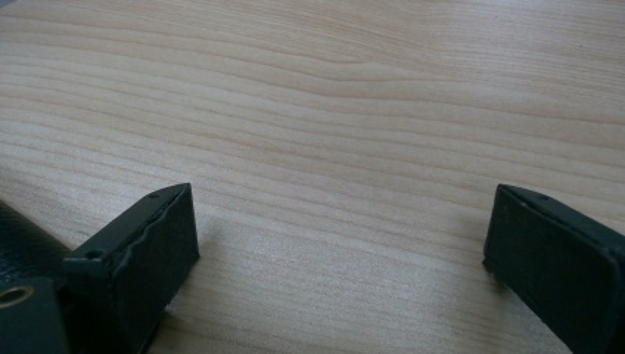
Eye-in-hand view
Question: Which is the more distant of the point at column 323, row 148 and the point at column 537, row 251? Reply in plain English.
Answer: The point at column 323, row 148 is further.

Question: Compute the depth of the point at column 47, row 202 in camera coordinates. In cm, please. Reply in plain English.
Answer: I'd estimate 10.4 centimeters.

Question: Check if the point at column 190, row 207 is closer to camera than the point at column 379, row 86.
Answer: yes

